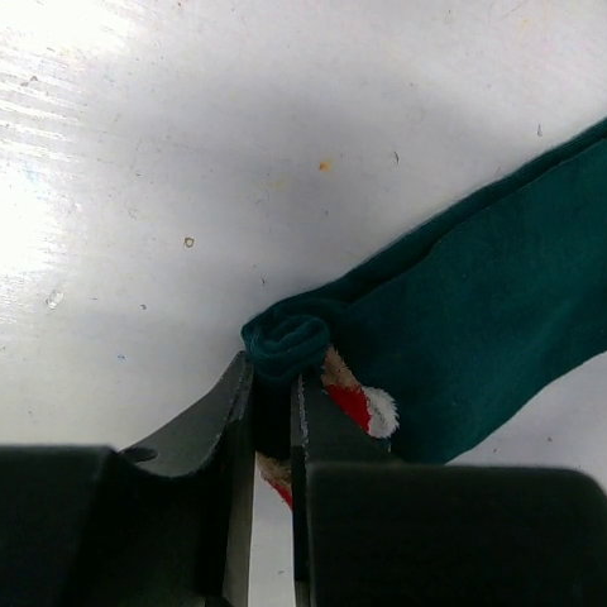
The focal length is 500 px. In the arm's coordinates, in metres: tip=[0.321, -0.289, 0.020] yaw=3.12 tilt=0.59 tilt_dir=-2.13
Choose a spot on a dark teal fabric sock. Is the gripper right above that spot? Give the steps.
Dark teal fabric sock: pixel (557, 264)
Going straight down, the gripper lands at: (269, 350)
Gap right in the picture ≈ 0.100 m
Gap up in the picture ≈ 0.023 m
Picture right, in the arm's axes = (cos(yaw), sin(yaw)) = (cos(3.12), sin(3.12)) = (-1.000, 0.022)
Picture up, in the arm's axes = (-sin(yaw), cos(yaw)) = (-0.022, -1.000)
Move = gap right × picture right + gap up × picture up = 0.100 × (-1.000, 0.022) + 0.023 × (-0.022, -1.000) = (-0.101, -0.021) m
Goal = tip + move = (0.321, -0.289) + (-0.101, -0.021) = (0.220, -0.310) m
Distance to move = √((-0.101)² + (-0.021)²) = 0.103 m
Lined up (within 0.02 m)? 0.103 ≥ 0.02, so no
